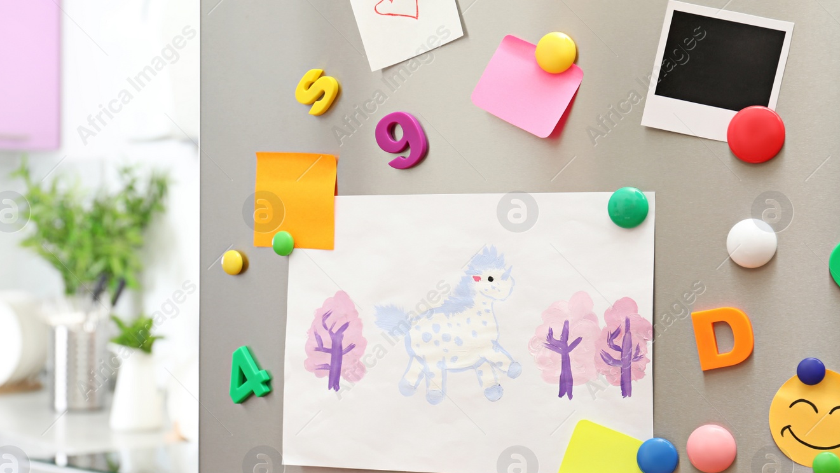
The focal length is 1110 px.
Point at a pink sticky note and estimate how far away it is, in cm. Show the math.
Location: (524, 88)
Endpoints: (486, 68), (566, 109)
Apparent span = sqrt((566 - 486)**2 + (109 - 68)**2) = 90 px
Actual span ~ 7.2 cm
Distance from the camera = focal length * actual span / apparent span = 1110 * 7.2 / 90 = 88.8 cm
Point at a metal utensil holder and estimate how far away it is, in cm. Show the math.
Location: (80, 363)
Endpoints: (77, 410), (86, 315)
Apparent span = sqrt((86 - 77)**2 + (410 - 315)**2) = 95 px
Actual span ~ 16.9 cm
Distance from the camera = focal length * actual span / apparent span = 1110 * 16.9 / 95 = 197.5 cm
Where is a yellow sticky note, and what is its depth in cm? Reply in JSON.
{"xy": [605, 472], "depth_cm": 87.9}
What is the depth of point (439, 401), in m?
0.92
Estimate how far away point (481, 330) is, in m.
0.91
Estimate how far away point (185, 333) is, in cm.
190.7
